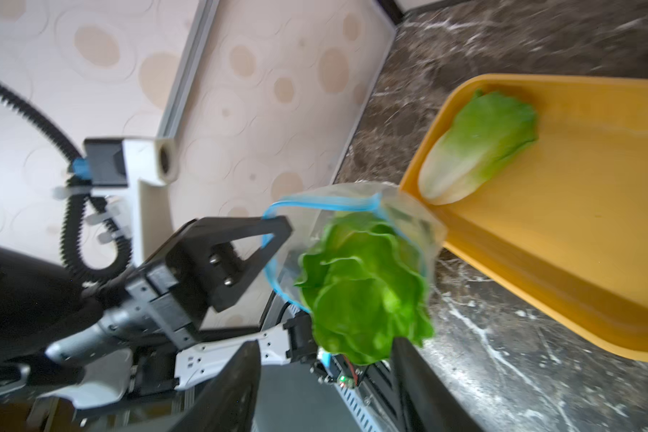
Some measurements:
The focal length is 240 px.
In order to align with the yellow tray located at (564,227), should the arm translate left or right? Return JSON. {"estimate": "right"}
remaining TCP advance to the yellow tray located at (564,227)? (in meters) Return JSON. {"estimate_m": 0.224}
